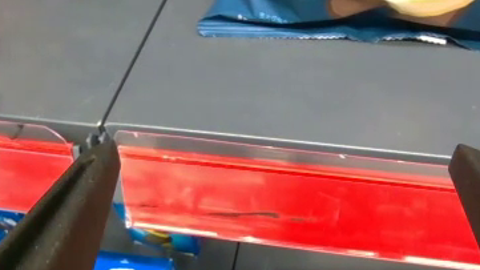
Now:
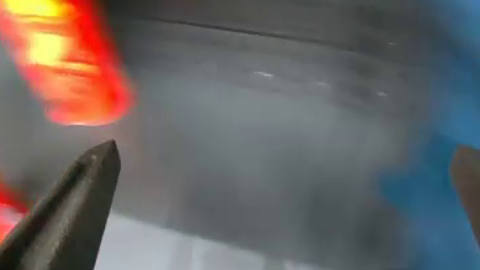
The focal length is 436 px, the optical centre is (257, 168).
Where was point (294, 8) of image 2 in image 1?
out of view
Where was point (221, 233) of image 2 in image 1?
out of view
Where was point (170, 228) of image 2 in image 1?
out of view
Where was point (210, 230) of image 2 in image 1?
out of view
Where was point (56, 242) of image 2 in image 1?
on the gripper
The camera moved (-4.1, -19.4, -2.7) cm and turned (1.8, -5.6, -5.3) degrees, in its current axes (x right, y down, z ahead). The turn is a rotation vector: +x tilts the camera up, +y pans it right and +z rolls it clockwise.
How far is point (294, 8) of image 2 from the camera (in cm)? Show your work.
Same point in image 1: out of view, so can't triangulate
Depth by eye ≈ 33.5 cm
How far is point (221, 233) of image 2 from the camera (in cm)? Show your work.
Same point in image 1: out of view, so can't triangulate
Depth by eye ≈ 33.3 cm
